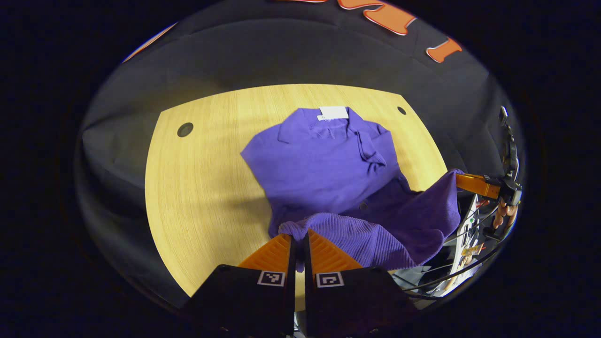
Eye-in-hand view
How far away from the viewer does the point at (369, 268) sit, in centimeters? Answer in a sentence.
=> The distance between the lens and the point at (369, 268) is 6.6 cm.
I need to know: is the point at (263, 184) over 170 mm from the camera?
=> yes
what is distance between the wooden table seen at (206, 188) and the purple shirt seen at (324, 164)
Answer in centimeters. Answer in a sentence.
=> The real-world distance between the wooden table seen at (206, 188) and the purple shirt seen at (324, 164) is approximately 27.2 cm.
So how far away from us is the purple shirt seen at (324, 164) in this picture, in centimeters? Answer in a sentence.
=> The purple shirt seen at (324, 164) lies at roughly 34.1 cm from the camera.
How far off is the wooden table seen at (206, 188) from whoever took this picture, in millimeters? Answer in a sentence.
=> The wooden table seen at (206, 188) lies at roughly 282 mm from the camera.
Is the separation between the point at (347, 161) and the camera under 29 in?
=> yes
